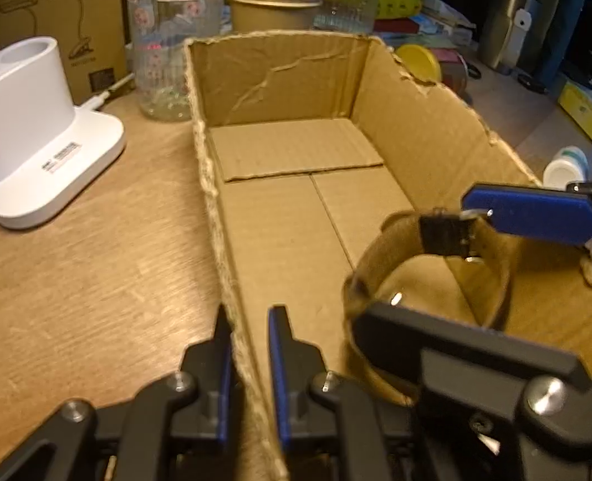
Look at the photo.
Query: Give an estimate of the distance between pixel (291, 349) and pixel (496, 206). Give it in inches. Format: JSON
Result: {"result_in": 3.5}
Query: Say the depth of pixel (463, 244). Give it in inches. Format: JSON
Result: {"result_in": 4.6}
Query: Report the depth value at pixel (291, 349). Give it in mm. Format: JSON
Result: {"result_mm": 94}
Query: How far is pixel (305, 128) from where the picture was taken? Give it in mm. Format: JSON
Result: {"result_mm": 218}
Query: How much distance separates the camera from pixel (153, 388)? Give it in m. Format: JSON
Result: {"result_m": 0.070}
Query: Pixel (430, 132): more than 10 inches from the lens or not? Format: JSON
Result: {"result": false}
